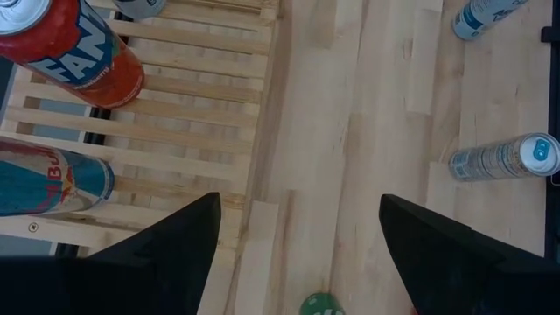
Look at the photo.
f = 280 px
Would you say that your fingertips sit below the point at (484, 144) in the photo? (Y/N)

Y.

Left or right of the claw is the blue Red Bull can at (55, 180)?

My answer: left.

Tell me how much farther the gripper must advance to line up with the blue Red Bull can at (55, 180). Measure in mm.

Close to 83 mm.

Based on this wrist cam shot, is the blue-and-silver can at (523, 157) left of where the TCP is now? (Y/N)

N

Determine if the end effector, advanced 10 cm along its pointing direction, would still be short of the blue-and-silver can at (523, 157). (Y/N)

Y

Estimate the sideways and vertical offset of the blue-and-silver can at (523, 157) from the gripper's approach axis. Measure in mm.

The gripper should go 272 mm to the right and 53 mm down.

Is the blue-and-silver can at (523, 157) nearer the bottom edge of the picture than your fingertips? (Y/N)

N.

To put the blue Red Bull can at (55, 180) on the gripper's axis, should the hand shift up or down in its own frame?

In the tool frame, the vertical direction toward the blue Red Bull can at (55, 180) is down.

